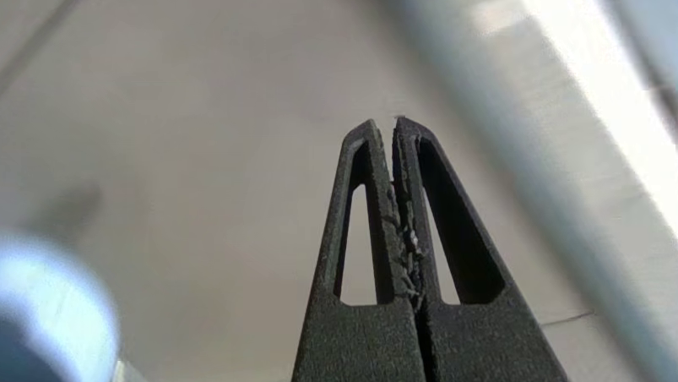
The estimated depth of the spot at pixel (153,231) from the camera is 41.6 cm.
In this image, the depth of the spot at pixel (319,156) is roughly 32.7 cm.
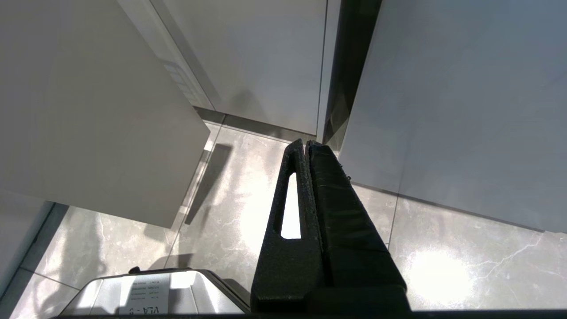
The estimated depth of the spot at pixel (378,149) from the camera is 57.5 cm.
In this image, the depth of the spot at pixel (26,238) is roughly 76.7 cm.
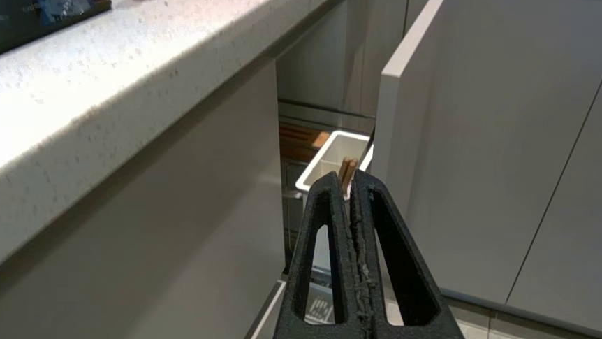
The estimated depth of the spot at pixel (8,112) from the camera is 22.4 cm.
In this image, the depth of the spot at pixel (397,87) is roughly 45.6 cm.
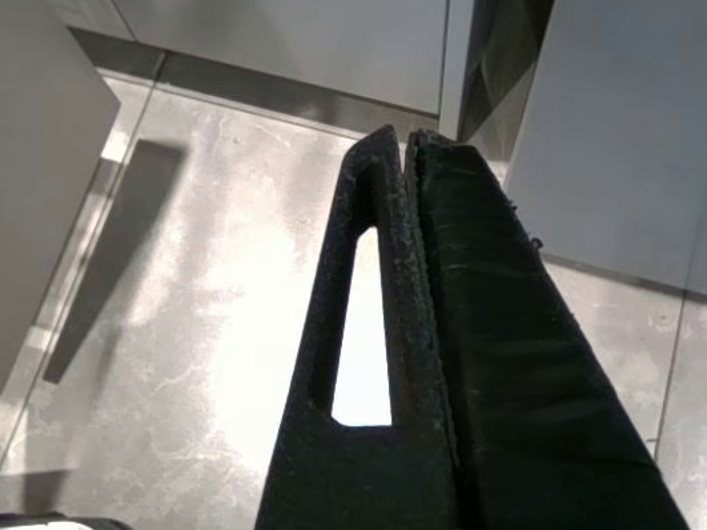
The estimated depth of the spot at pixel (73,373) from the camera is 84.9 cm.
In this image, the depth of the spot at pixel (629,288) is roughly 87.4 cm.
